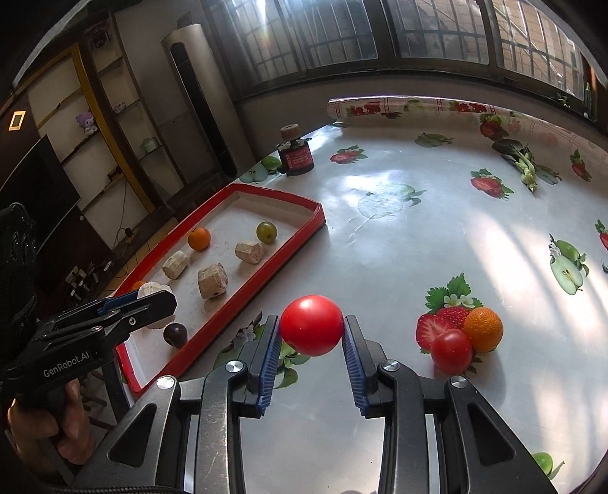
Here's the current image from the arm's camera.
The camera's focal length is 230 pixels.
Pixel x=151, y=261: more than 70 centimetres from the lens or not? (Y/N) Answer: N
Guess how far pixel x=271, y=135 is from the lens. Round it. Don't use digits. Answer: one hundred eighty-one centimetres
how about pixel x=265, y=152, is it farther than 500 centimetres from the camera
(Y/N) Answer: N
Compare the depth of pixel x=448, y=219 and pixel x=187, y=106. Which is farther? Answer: pixel x=187, y=106
